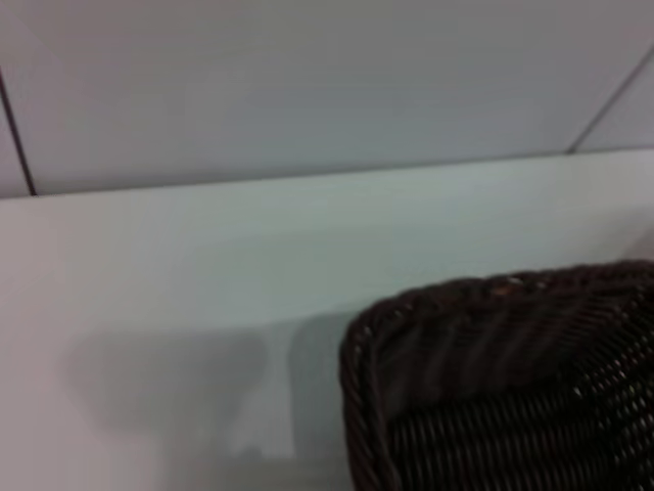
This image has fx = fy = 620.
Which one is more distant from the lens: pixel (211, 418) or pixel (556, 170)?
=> pixel (556, 170)
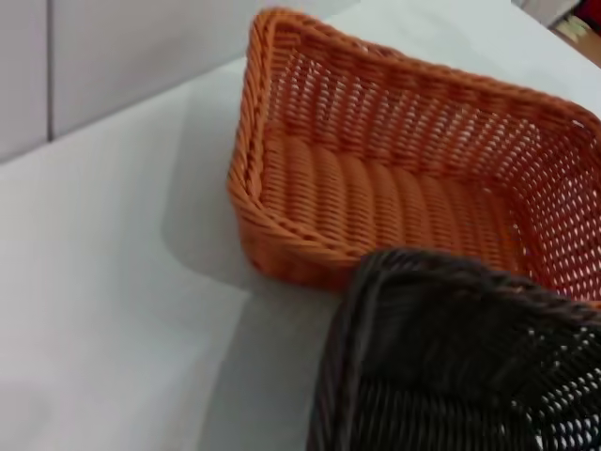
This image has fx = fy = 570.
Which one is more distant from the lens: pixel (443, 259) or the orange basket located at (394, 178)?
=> the orange basket located at (394, 178)
